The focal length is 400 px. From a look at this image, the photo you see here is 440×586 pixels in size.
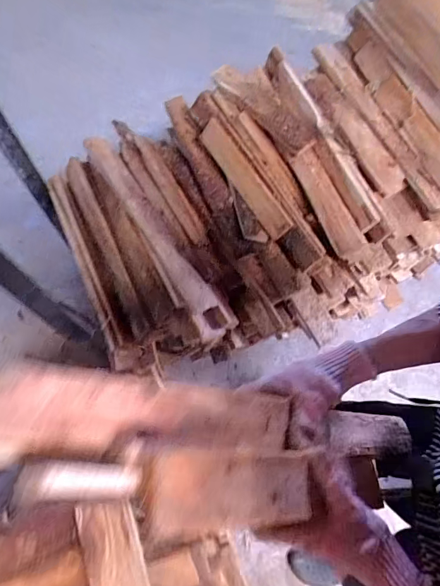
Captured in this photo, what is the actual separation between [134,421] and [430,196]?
29.44 inches

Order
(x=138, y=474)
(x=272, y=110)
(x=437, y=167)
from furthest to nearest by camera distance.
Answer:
1. (x=272, y=110)
2. (x=437, y=167)
3. (x=138, y=474)

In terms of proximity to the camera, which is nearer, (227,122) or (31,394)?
(31,394)

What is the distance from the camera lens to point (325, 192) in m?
0.82

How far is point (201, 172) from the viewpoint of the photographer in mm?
958

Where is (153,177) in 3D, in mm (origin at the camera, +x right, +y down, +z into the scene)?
(-153, -267, 922)

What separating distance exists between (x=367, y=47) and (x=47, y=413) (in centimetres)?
104.3

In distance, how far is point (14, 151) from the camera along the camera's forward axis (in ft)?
2.87

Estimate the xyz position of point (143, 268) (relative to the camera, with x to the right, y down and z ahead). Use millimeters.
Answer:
(-166, -54, 867)

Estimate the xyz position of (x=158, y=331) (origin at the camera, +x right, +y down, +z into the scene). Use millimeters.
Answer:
(-133, 84, 871)

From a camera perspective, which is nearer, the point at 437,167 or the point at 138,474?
the point at 138,474

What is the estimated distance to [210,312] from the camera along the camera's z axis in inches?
31.85

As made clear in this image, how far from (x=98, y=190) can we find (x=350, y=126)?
1.954ft

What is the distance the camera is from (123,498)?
27.5cm

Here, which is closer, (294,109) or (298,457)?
(298,457)

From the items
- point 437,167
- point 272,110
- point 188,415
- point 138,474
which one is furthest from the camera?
point 272,110

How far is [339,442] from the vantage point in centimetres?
46.9

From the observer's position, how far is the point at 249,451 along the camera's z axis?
34.2 cm

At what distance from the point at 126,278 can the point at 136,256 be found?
58 mm

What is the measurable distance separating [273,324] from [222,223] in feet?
0.83

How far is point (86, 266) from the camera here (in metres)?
0.92

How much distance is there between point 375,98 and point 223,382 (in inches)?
35.37

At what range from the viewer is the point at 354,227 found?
811 millimetres
